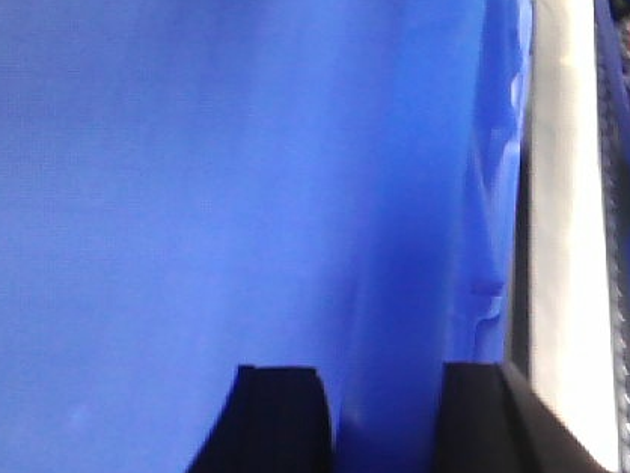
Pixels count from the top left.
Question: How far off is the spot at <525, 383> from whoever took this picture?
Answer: ~0.105 m

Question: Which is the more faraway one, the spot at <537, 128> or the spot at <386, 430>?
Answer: The spot at <537, 128>

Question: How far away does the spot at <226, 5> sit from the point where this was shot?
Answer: ~0.335 m

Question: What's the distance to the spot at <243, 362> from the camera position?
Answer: ~0.280 m

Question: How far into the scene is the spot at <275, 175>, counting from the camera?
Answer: ~0.307 m

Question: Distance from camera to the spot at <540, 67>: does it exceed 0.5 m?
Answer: Nope

